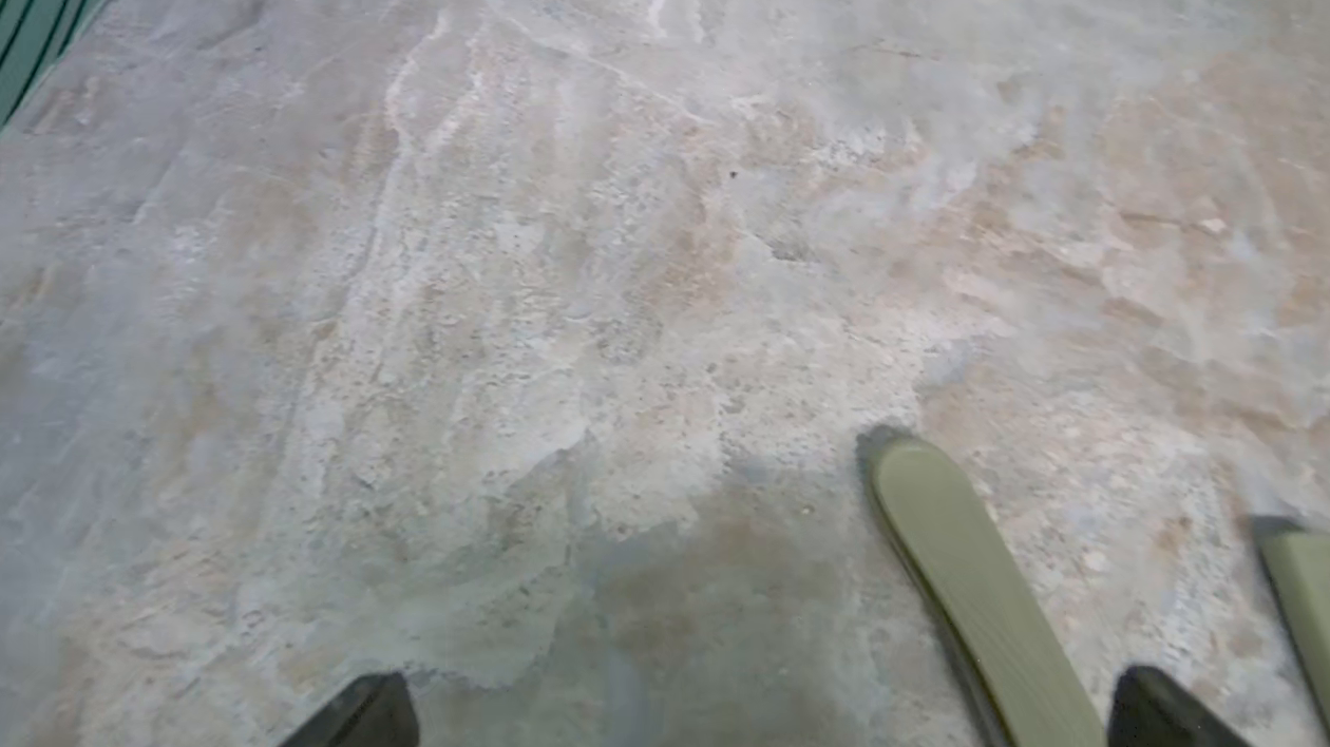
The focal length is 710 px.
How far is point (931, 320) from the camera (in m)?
0.204
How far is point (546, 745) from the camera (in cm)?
14.1
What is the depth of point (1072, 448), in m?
0.185
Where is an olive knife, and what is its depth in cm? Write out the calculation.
Location: (982, 617)
Opposite edges: (967, 691), (1062, 646)
Apparent span = √((1062 − 967)² + (691 − 646)²) = 105 px
Real span ≈ 2.2 cm
Depth = focal length × real span ÷ apparent span = 710 × 2.2 ÷ 105 = 14.9 cm
